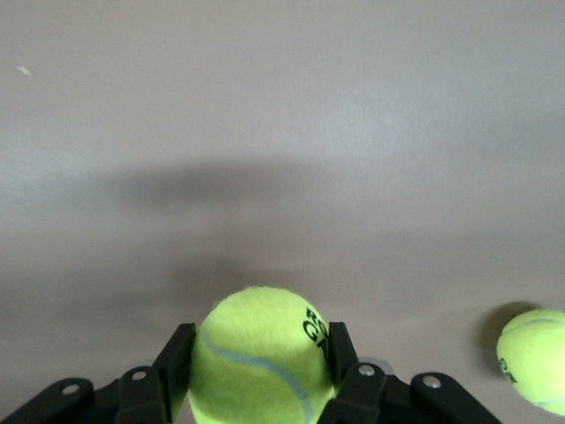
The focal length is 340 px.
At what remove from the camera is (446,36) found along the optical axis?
233mm

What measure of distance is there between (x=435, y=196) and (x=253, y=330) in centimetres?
18.4

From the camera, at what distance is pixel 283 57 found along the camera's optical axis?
0.236 m

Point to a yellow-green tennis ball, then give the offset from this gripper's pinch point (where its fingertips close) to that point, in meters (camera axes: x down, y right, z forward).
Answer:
[261,353], offset (-0.009, 0.003, -0.042)

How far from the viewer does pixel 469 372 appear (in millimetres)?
276

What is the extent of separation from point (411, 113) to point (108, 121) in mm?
218

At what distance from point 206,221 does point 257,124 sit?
0.080 meters

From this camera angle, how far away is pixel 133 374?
0.367 feet

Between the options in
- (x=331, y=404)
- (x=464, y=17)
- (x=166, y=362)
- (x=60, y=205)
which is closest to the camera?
(x=331, y=404)

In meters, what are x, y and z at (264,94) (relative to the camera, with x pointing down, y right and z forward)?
(-0.084, -0.014, 0.241)

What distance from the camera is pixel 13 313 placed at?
0.883 feet

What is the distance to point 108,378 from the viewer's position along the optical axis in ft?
0.914

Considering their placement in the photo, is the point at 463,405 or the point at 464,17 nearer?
the point at 463,405

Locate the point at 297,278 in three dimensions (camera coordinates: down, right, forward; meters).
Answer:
(0.050, 0.010, 0.263)

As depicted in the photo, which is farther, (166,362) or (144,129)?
(144,129)

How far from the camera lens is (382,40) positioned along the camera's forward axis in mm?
234

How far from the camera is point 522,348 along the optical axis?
23.1 centimetres

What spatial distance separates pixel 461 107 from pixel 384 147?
6.1 cm
